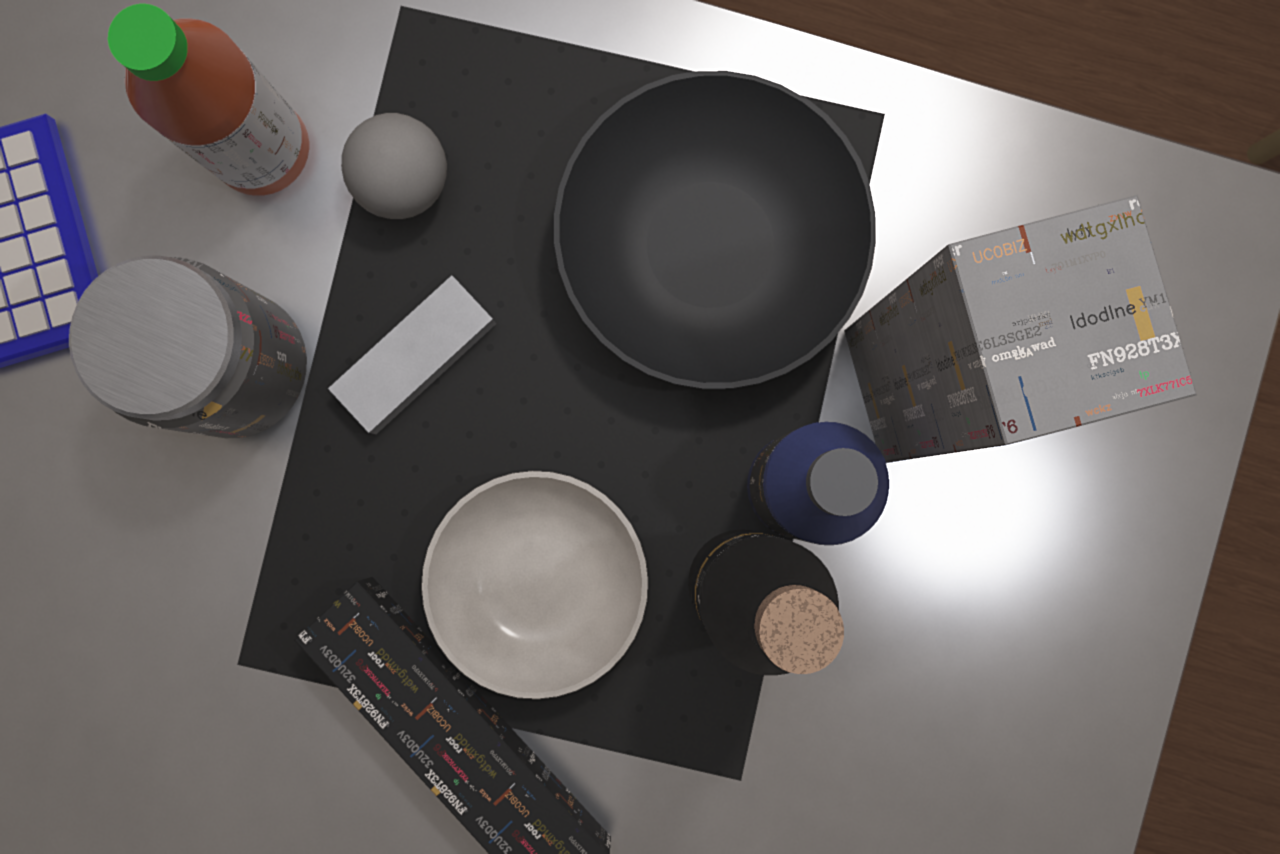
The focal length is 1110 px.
Query: between the bowl near (715, 229) and the bottle near (820, 484) which is further from camera
Result: Between the bowl near (715, 229) and the bottle near (820, 484), the greater distance from the camera belongs to the bowl.
Query: How far back from the lens is the ball near (393, 166) in inches?
Result: The range from the camera to the ball near (393, 166) is 23.0 inches.
Query: I want to know how far the spot at (428, 677) is from the camera. Measure in inches.
Result: Measured from the camera, the spot at (428, 677) is 23.0 inches away.
Query: the depth at the spot at (879, 50) in inches?
Result: The scene depth at the spot at (879, 50) is 58.0 inches.
